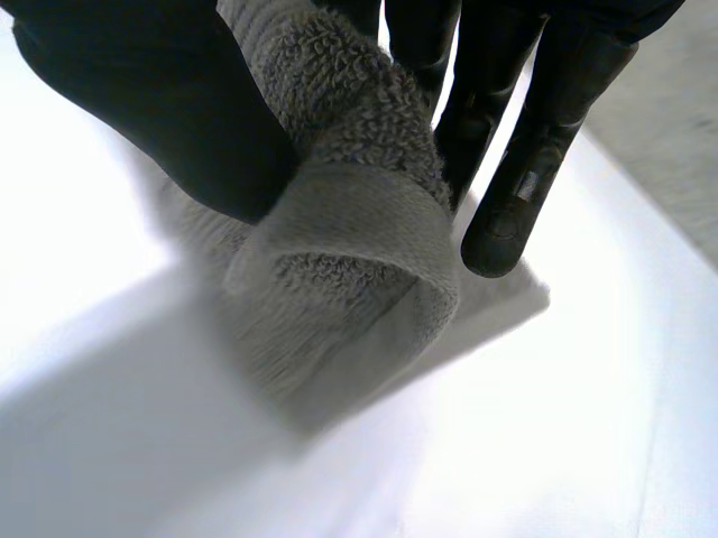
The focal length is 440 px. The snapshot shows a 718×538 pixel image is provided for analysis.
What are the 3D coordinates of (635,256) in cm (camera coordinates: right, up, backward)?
(33.0, 1.1, -51.6)

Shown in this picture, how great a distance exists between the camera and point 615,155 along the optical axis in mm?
650

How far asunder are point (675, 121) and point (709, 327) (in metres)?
0.281

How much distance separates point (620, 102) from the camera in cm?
62.0

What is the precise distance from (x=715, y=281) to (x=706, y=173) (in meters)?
0.149

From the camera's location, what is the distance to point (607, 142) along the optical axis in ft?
2.133

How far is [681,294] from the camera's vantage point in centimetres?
52.6

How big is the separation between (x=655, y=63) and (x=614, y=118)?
0.263 ft

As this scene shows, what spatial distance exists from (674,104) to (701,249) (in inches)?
8.26

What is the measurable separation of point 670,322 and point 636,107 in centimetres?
31.9

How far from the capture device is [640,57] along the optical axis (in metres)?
0.588

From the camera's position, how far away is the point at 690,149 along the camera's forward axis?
1.952 ft

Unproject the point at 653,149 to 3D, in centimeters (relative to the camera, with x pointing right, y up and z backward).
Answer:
(42.2, 16.4, -61.9)

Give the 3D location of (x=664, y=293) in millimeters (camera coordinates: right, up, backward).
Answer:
(356, -32, -504)

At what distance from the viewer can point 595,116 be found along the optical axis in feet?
2.108

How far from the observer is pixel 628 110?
24.35 inches

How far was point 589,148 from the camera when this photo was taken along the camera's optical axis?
621 mm
